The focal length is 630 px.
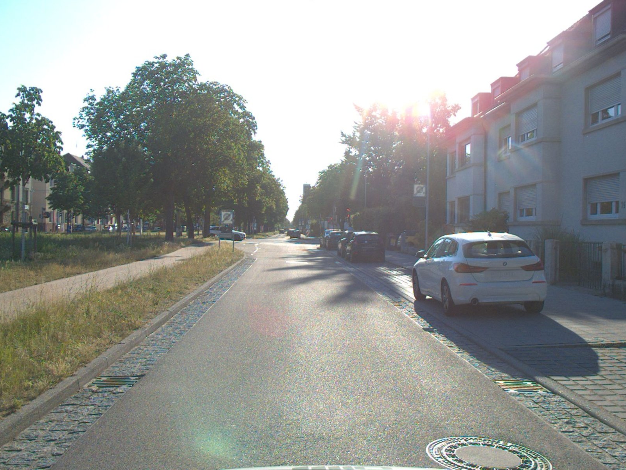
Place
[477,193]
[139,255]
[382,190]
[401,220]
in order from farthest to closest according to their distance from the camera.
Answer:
[382,190] → [401,220] → [477,193] → [139,255]

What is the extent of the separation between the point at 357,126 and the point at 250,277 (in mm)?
51805

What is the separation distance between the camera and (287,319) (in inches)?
409

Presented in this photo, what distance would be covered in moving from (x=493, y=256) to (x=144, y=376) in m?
6.73

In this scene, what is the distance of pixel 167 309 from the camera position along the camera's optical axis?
10.9 meters

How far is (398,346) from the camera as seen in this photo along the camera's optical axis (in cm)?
838

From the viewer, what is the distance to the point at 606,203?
2341 cm

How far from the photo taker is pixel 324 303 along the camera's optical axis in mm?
12714

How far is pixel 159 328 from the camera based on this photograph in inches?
379

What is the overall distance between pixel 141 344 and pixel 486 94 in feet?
108

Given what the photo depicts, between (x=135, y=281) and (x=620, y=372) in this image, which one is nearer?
(x=620, y=372)

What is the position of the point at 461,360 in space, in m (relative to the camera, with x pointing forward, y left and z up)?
(7.72, -1.81, -1.45)

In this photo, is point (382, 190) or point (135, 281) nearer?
point (135, 281)

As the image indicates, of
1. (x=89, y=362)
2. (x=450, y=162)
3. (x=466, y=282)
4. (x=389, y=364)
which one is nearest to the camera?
(x=89, y=362)

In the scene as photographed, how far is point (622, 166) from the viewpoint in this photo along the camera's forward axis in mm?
19670

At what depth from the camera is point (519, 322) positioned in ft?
34.1

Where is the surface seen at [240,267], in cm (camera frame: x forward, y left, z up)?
(2337, 269, -115)

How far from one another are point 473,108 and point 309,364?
34.2m

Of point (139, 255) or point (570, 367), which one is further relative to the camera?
point (139, 255)

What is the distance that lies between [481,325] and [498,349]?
1.92m

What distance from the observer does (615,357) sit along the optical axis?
773cm

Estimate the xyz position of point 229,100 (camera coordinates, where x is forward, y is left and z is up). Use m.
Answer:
(40.07, 5.34, 8.17)

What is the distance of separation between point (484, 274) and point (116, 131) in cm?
3252
